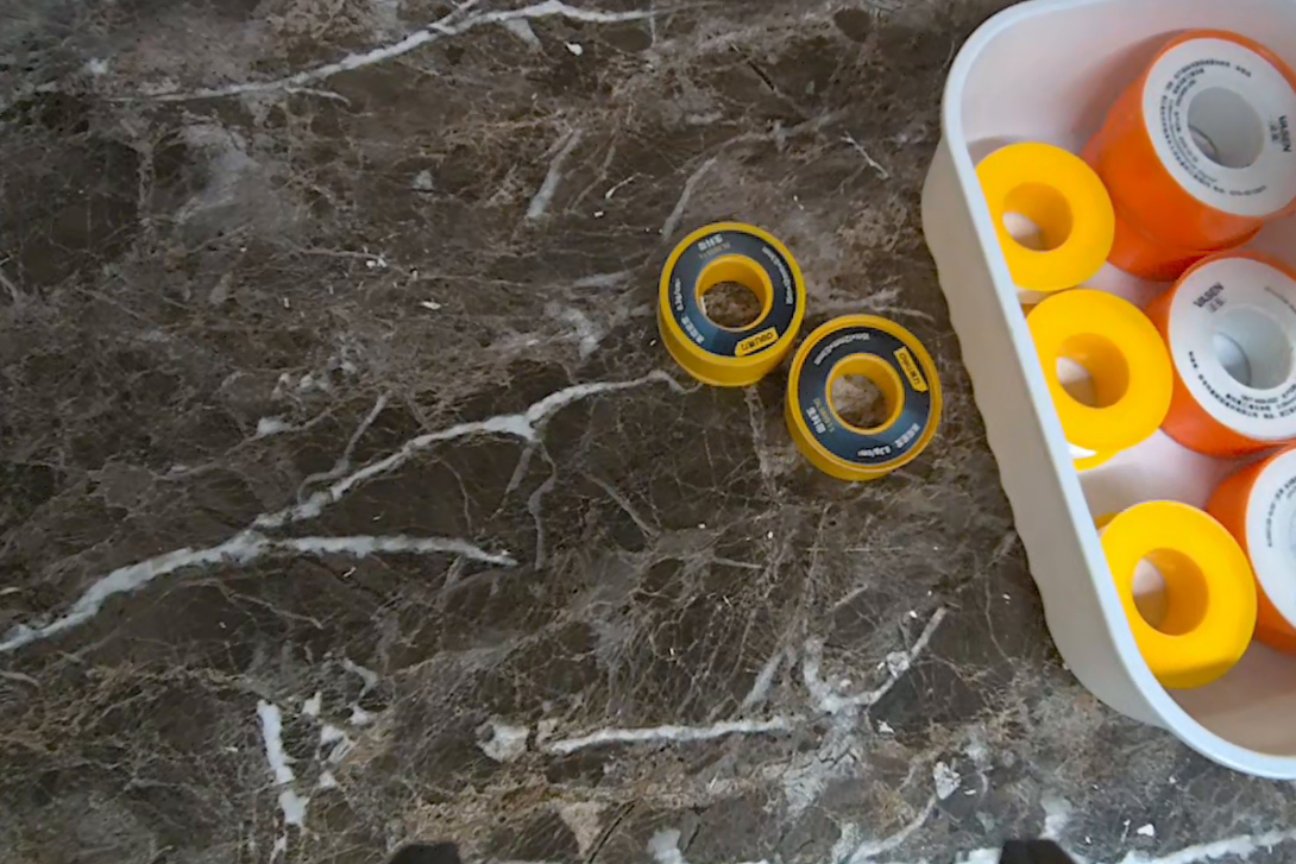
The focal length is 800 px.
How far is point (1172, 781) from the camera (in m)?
0.281
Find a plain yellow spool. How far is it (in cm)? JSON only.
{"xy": [1174, 538], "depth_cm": 27.4}
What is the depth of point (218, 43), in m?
0.327
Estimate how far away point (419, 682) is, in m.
0.271
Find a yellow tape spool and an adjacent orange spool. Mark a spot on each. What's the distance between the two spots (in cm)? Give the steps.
Yellow tape spool: at (729, 355), depth ≈ 29.0 cm
Adjacent orange spool: at (1205, 147), depth ≈ 30.4 cm
Gap across the image ≈ 19.6 cm
Depth gap = 30.4 − 29.0 = 1.4 cm
Total distance = √(gap across the image² + depth gap²) = √(19.6² + 1.4²) = 19.6 cm
